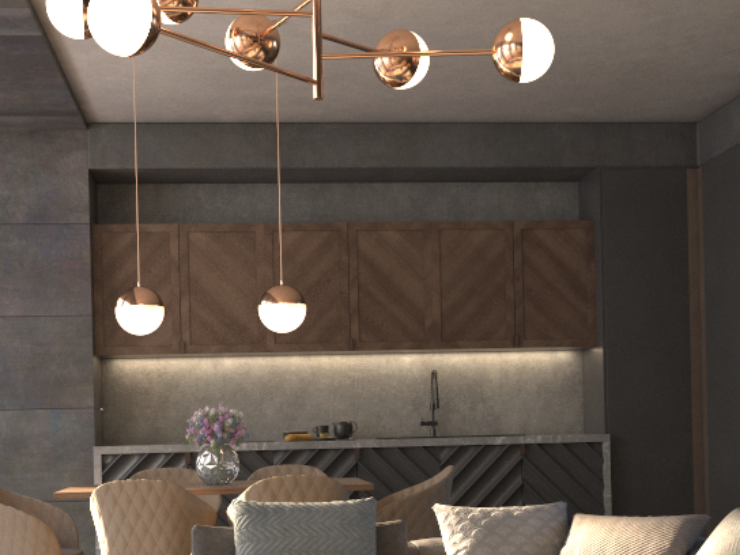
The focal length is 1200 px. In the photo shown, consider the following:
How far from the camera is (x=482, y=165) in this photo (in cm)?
821

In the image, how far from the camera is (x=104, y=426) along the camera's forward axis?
8180mm

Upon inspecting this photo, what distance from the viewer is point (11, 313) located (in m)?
7.73

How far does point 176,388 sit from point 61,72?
2.43m

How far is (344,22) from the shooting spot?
6.21 meters

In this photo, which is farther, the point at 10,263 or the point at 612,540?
the point at 10,263

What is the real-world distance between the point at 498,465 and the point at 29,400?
3.10 m

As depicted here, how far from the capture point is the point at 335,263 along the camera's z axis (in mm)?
8160

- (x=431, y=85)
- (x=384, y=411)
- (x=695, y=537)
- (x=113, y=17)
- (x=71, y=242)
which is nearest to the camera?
(x=113, y=17)

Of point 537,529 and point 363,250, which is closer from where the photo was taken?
point 537,529

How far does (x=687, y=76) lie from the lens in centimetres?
734

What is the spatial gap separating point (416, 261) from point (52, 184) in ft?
8.04

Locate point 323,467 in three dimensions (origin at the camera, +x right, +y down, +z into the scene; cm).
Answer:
(-31, 123, 774)

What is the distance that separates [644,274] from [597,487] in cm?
148

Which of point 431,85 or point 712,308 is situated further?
point 712,308

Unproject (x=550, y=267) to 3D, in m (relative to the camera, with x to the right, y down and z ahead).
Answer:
(1.23, -0.06, 8.33)

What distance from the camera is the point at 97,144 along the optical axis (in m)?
7.93

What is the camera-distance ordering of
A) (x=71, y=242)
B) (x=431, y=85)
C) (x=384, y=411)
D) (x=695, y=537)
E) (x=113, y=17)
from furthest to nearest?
1. (x=384, y=411)
2. (x=71, y=242)
3. (x=431, y=85)
4. (x=695, y=537)
5. (x=113, y=17)

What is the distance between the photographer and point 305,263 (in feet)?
26.7

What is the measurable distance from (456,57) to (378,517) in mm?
2669

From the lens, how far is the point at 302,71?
700 centimetres

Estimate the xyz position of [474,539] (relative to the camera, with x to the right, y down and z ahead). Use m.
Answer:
(0.38, 0.94, 4.28)

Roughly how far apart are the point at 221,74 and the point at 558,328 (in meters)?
2.91
